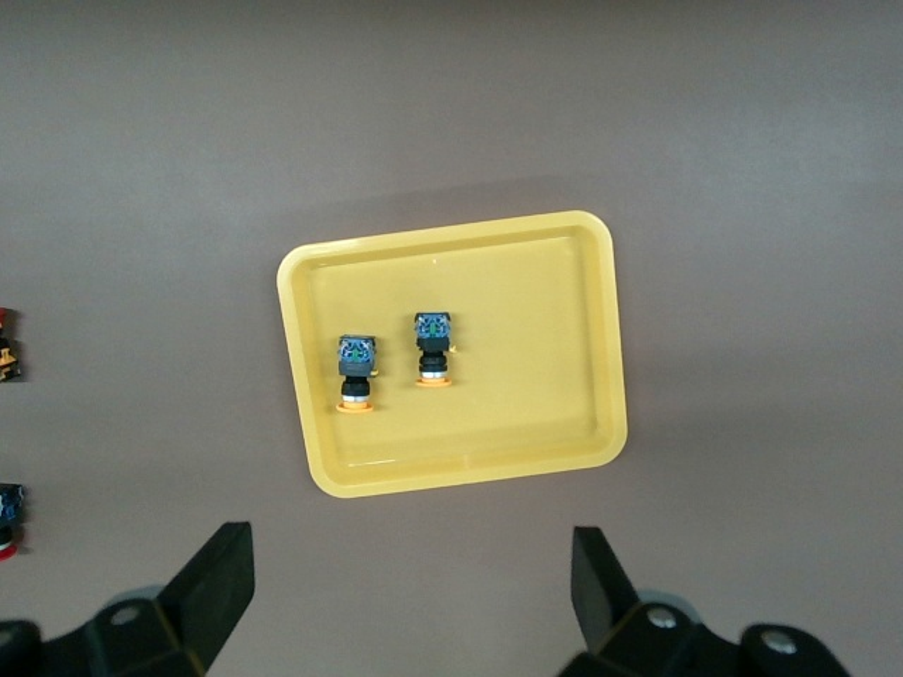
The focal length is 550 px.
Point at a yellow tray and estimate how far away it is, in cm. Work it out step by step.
Location: (531, 405)
Edge pixels: (294, 376), (618, 333)
Size in pixels = √((618 - 294)² + (376 - 333)²) = 327 px
Actual size ≈ 33.5 cm
Depth = focal length × actual size / size in pixels = 550 × 33.5 / 327 = 56.3 cm
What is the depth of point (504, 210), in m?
0.56
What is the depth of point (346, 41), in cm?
53.3
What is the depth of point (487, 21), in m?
0.53
